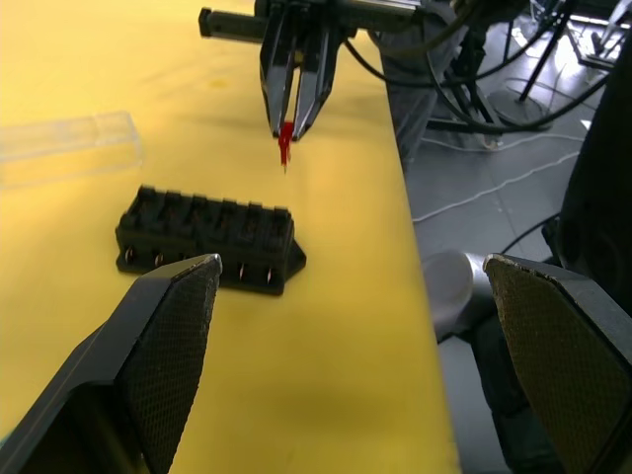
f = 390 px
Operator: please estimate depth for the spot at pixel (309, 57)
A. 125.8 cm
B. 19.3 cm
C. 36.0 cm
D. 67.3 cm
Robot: B.
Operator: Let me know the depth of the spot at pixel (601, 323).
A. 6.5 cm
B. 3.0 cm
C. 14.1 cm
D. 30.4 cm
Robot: A.
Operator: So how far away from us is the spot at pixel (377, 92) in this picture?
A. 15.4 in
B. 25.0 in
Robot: A.
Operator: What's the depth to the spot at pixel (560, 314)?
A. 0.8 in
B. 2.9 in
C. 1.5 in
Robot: B.
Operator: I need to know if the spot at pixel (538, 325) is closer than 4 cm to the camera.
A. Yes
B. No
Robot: B.
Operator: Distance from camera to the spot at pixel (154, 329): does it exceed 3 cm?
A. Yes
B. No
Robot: A.
